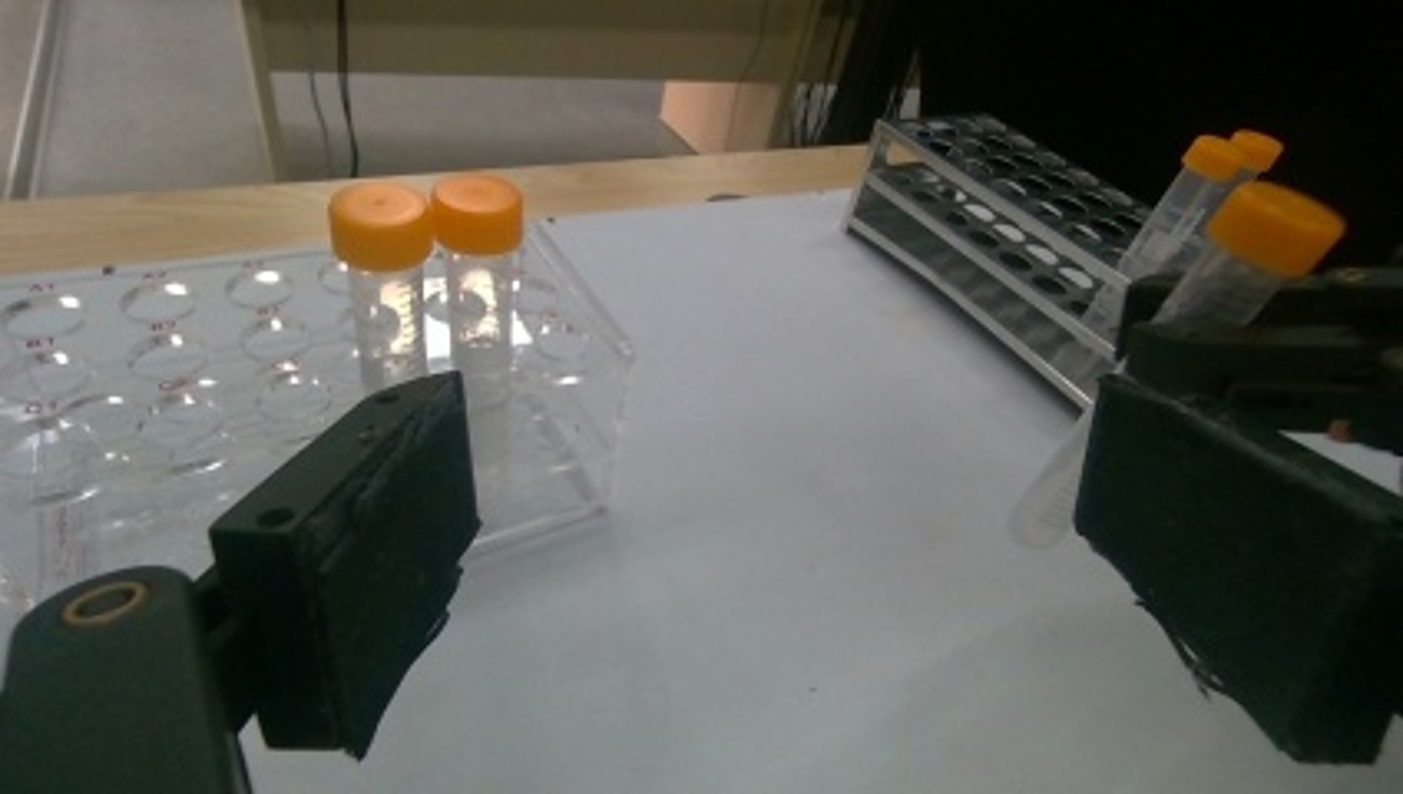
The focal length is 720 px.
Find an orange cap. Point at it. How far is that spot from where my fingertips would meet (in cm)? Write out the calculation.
Where the fingertips would meet: at (764, 409), depth ≈ 11.2 cm
Orange cap: at (481, 213), depth ≈ 16.2 cm
Ahead = object depth - fingertip depth = 16.2 - 11.2 = 5.0 cm
Right of the fingertips ≈ -5.9 cm
Down from the fingertips ≈ -4.4 cm
Total distance = √(ahead² + right² + down²) = √(5.0² + (-5.9)² + (-4.4)²) = 8.9 cm
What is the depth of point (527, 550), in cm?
24.2
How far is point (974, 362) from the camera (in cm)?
38.0
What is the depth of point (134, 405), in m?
0.167
